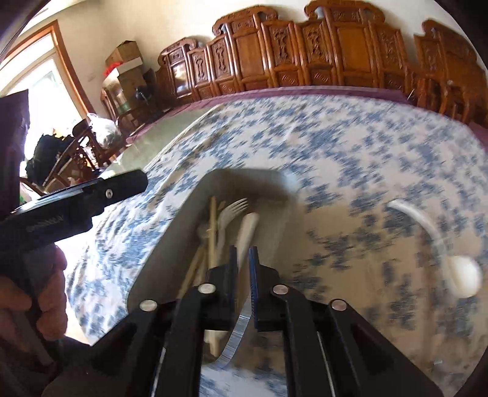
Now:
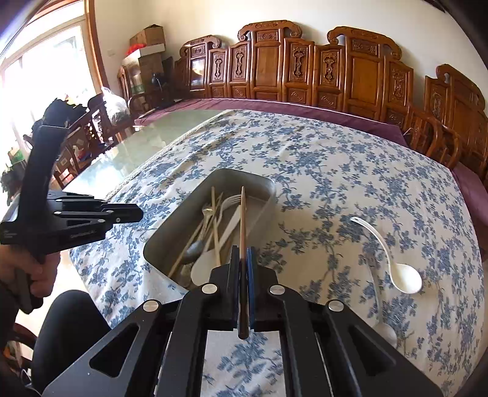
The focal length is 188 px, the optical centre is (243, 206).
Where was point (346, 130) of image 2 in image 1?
[353, 100]
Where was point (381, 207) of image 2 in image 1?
[423, 182]
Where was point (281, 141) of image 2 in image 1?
[284, 124]
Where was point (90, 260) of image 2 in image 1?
[86, 307]
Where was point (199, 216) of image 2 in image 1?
[194, 242]
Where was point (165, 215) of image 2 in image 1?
[156, 243]
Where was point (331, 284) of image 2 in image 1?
[392, 304]
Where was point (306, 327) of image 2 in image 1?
on the gripper
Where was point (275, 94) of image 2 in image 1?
[266, 82]
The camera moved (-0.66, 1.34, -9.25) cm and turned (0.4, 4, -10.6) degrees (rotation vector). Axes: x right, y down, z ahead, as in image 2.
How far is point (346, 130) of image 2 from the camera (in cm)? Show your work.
Same point in image 1: (353, 100)
Lens distortion: too large to triangulate
Depth by eye ≈ 54.4 cm
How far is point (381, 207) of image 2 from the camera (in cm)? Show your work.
Same point in image 1: (423, 182)
Lens distortion: too large to triangulate
Depth by eye ≈ 29.9 cm
